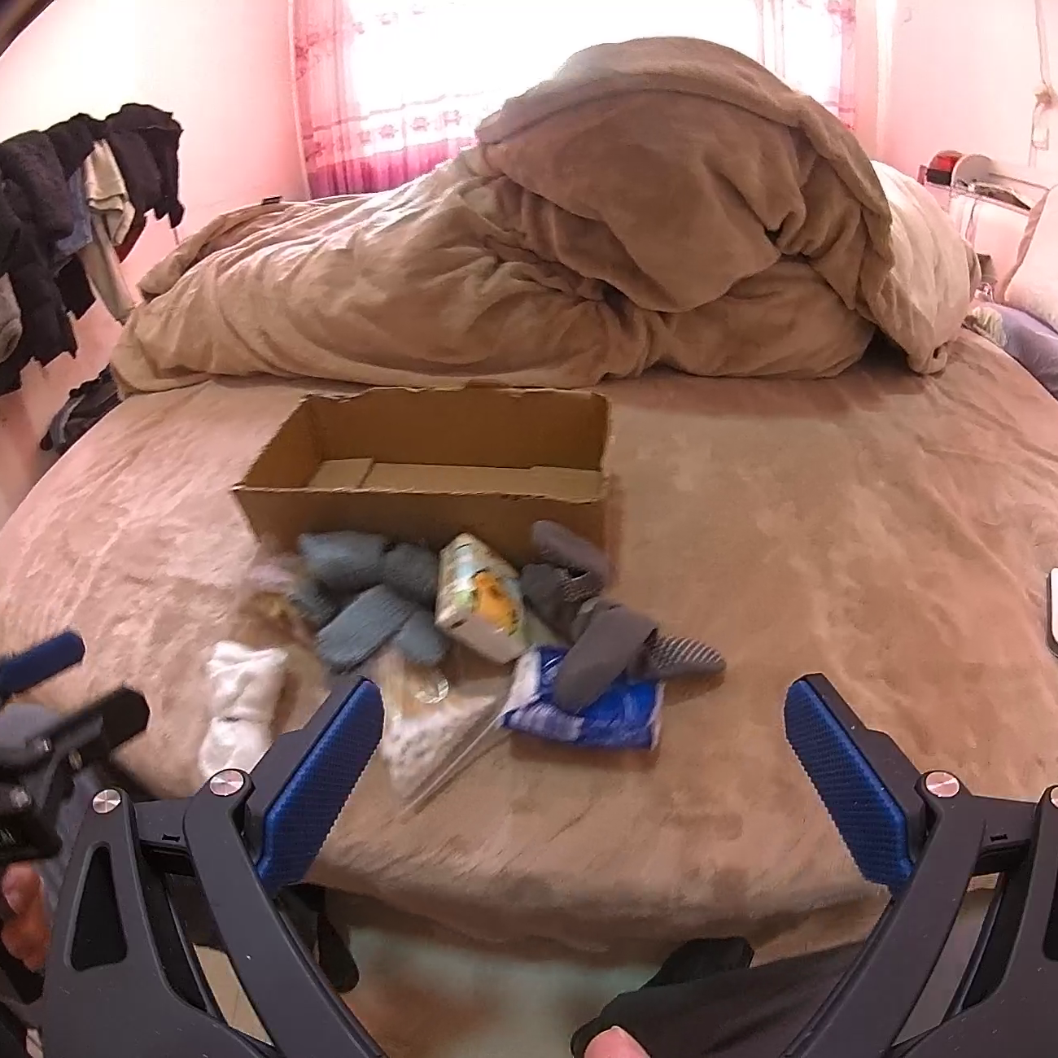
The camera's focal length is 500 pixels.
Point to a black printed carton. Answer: no black printed carton in this image
Where in the image can you see the yellow-green carton? Answer: x=480, y=607
Is there a heaped tan duvet in this image? Answer: yes
Give a pixel on a blue-white packet, and its distance along the optical axis in cm. Answer: x=596, y=713, 21.7 cm
